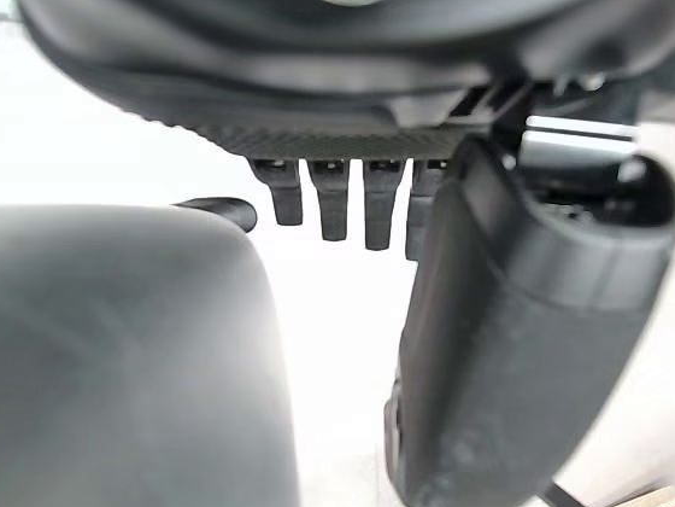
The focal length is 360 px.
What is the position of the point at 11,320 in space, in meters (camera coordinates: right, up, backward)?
(-0.046, -0.010, -0.053)

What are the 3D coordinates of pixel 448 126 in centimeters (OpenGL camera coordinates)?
(1.9, 2.1, -6.2)

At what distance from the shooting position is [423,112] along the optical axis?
5.6 centimetres

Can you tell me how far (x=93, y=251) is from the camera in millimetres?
66

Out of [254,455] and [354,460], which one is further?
[354,460]

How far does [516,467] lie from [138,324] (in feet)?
0.23

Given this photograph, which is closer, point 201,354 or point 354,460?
point 201,354

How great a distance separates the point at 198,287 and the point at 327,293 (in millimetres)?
537

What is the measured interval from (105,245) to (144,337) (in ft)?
0.06

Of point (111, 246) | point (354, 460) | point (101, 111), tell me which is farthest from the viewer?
point (354, 460)

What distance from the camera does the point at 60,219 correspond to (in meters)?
0.07

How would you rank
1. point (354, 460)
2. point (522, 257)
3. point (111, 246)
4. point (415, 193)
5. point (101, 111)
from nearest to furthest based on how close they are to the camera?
point (522, 257), point (111, 246), point (415, 193), point (101, 111), point (354, 460)

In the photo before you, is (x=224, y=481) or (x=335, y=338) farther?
(x=335, y=338)

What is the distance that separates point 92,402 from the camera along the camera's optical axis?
0.05 metres

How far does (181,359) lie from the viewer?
65 millimetres

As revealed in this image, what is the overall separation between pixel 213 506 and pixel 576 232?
0.254ft

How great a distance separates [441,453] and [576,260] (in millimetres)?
43

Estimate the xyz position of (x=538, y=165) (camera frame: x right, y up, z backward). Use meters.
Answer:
(0.030, 0.013, -0.054)

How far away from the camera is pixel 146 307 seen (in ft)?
0.21

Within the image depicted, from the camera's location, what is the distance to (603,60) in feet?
0.15

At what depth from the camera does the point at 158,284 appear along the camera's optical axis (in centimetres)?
7.0

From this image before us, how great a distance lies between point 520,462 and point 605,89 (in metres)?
0.06

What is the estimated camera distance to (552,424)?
5.8 cm
